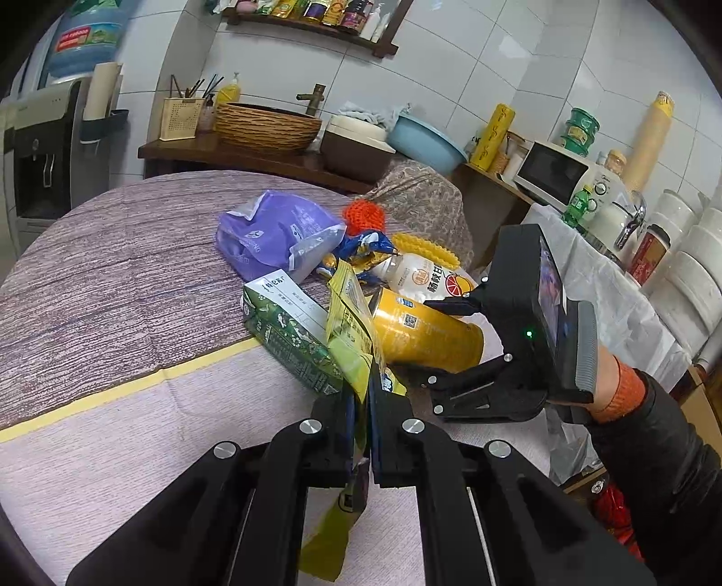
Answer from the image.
Question: Can you tell how far point <211, 406> is from the camera? Round it.
Answer: ~17 cm

Question: What is the distance between point <546, 374> and point <477, 92>, measured point to point? Round it.
Answer: ~148 cm

Question: Give me the range from the camera to point <193, 441>. Round it.
Answer: ~14 cm

Question: Compute the depth of point <546, 374> in camera coordinates. Round it.
Answer: ~13 cm

Question: what is distance of point <316, 152> to the camera
Round it.
Answer: ~94 cm

Question: how far apart point <294, 209> and point <228, 375>
Round it.
Answer: ~19 cm

